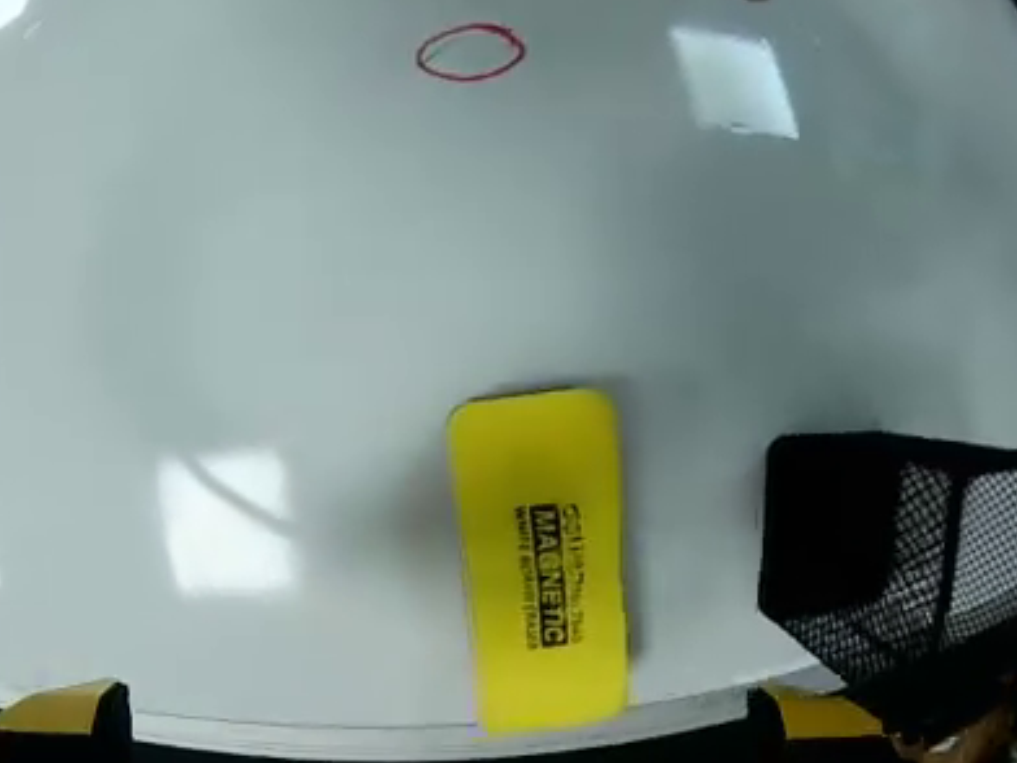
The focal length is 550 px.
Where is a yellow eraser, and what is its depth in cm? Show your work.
Pixel: (533, 458)
Endpoints: (464, 569), (622, 551)
Size in the image = √((622 − 464)² + (569 − 551)²) = 159 px
Actual size ≈ 4.8 cm
Depth = focal length × actual size ÷ size in the image = 550 × 4.8 ÷ 159 = 16.6 cm
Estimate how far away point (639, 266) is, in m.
0.173
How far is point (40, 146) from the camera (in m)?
0.174
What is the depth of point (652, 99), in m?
0.165
